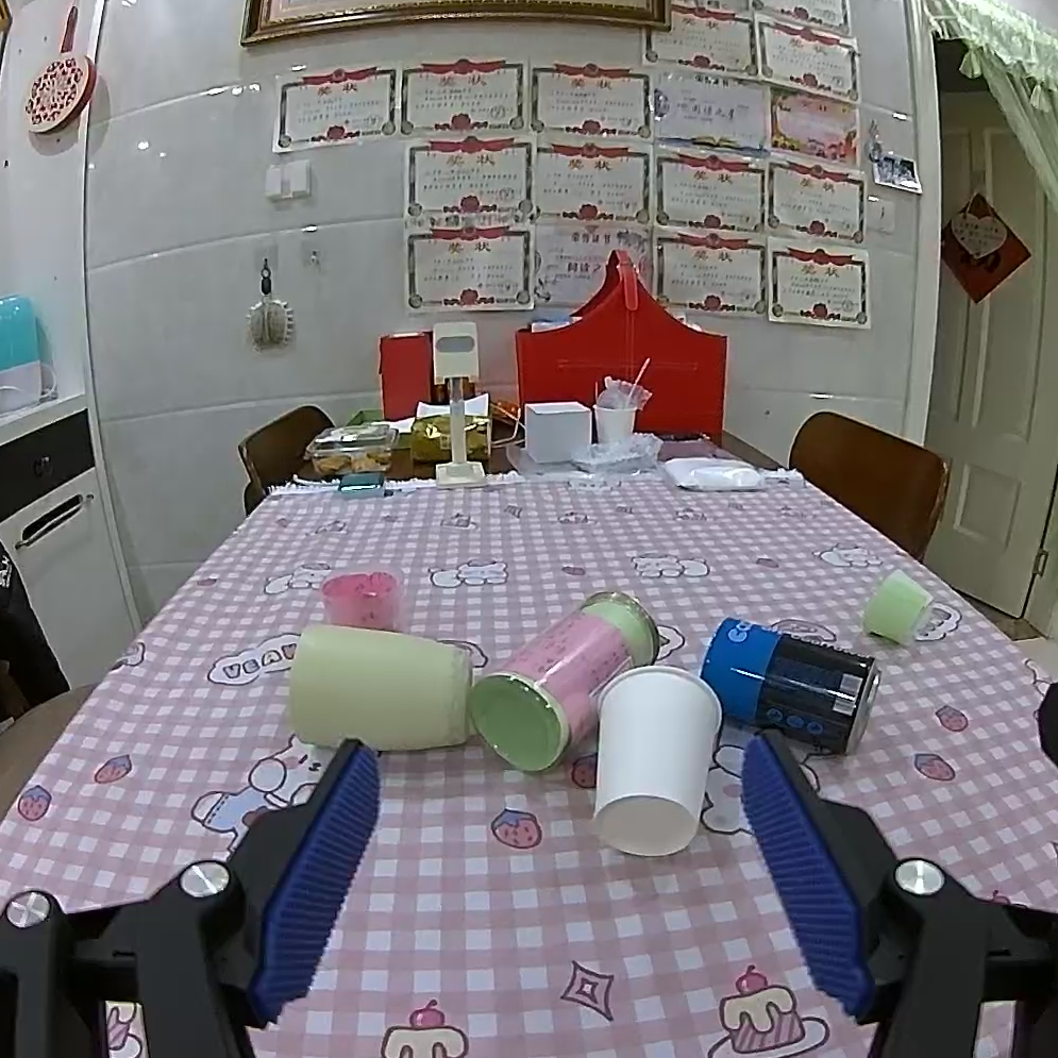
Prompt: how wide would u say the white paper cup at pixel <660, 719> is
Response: My estimate is 5.9 cm.

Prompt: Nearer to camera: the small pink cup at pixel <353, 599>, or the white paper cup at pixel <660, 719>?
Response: Should be the white paper cup.

